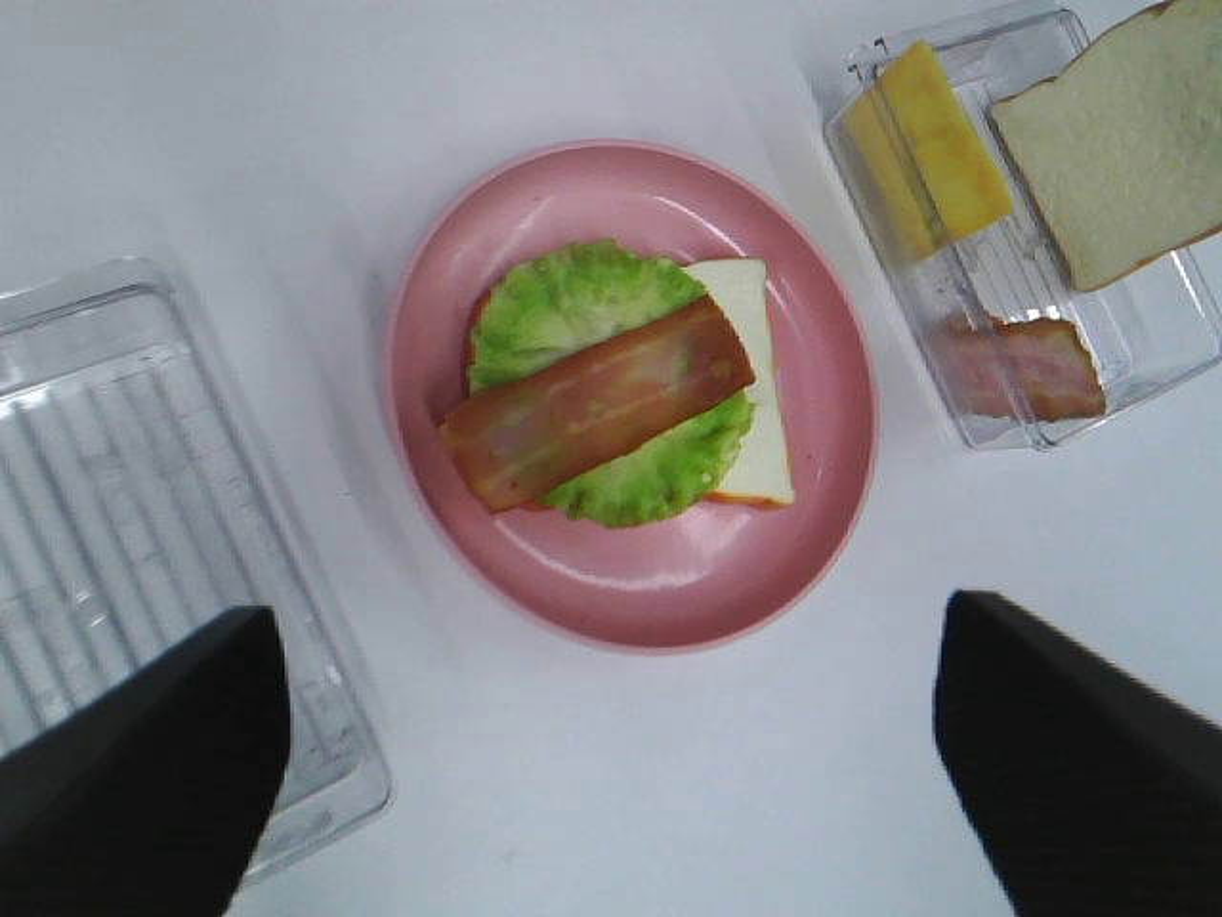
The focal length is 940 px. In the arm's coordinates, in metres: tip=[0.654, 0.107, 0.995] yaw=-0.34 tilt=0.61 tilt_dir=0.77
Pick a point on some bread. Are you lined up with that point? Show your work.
Bread: at (1114, 142)
Going straight down, the gripper lands at: (391, 608)
Offset right in the image ≈ 0.316 m
Offset up in the image ≈ 0.217 m
Image right, in the arm's axes = (cos(yaw), sin(yaw)) = (cos(-0.34), sin(-0.34)) = (0.943, -0.333)
Image up, in the arm's axes = (-sin(yaw), cos(yaw)) = (0.333, 0.943)
Move = offset right × image right + offset up × image up = 0.316 × (0.943, -0.333) + 0.217 × (0.333, 0.943) = (0.370, 0.099) m
Target = tip + move = (0.654, 0.107) + (0.370, 0.099) = (1.024, 0.206) m
Length of the move = √(0.370² + 0.099²) = 0.383 m
Lined up (within 0.02 m)? 0.383 ≥ 0.02, so no
